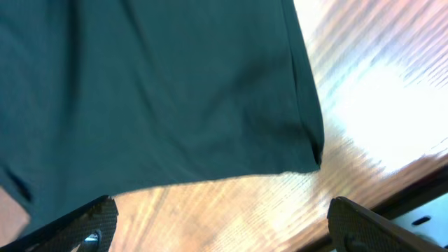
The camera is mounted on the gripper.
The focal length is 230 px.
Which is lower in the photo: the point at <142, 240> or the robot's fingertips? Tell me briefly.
In the photo, the point at <142, 240> appears lower than the robot's fingertips.
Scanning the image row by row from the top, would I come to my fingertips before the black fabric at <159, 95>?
No.
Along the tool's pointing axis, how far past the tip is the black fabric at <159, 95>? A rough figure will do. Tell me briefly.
159 millimeters or so.
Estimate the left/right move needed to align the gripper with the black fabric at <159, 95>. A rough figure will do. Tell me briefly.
67 millimeters to the left, approximately.
